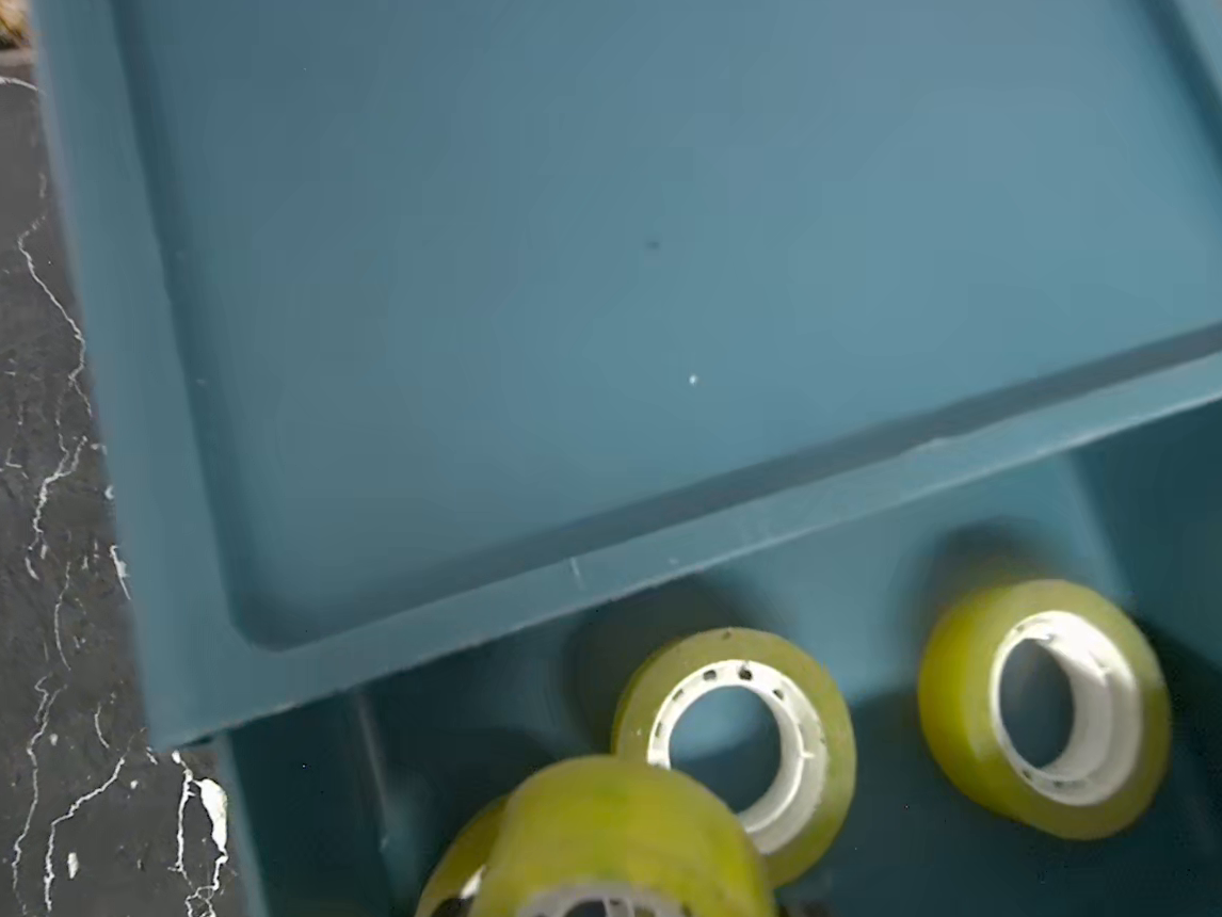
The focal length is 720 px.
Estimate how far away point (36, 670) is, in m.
0.288
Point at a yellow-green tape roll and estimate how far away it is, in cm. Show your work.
Pixel: (1083, 799)
Opposite edges: (1005, 814), (1091, 591)
Size in pixels = sqrt((1091 - 1005)^2 + (814 - 591)^2) = 239 px
True size ≈ 4.9 cm
Depth = focal length * true size / size in pixels = 720 * 4.9 / 239 = 14.8 cm
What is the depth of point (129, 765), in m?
0.285
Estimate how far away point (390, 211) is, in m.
0.105
